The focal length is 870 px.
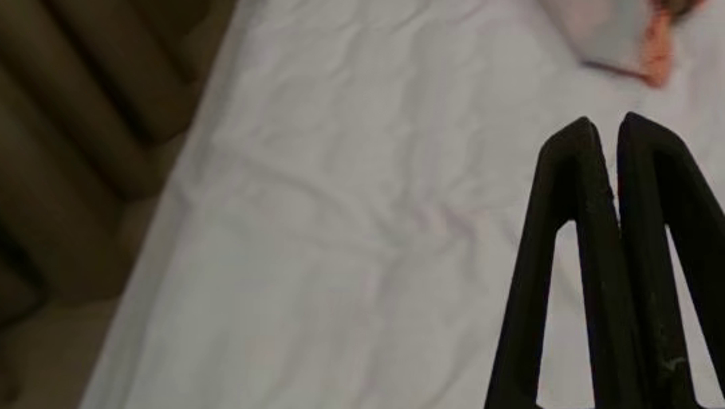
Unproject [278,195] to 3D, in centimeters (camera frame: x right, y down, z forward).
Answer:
(-7.0, -0.9, 77.9)

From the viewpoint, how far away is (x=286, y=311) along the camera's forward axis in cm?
69.8

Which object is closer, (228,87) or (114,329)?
(114,329)

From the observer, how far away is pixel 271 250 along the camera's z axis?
742 mm

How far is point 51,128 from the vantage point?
150.8 centimetres

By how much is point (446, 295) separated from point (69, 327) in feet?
3.507

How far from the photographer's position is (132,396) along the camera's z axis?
69.0cm

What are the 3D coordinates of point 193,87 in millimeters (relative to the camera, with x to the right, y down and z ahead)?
(-333, -239, 1841)

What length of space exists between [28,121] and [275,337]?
35.03 inches

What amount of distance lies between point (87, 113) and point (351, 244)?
95.0 centimetres

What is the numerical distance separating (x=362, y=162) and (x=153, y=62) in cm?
99.6

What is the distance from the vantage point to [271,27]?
932 millimetres

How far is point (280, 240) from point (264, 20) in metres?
0.300

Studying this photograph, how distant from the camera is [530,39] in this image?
0.812m

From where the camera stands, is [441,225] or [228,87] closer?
[441,225]

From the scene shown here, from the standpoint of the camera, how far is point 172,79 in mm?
1736

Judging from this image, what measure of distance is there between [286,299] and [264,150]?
17.1 cm

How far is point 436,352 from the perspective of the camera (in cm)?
63.4

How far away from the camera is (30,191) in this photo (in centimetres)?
142.9

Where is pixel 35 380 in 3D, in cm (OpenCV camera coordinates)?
(-51.8, 28.4, 152.5)
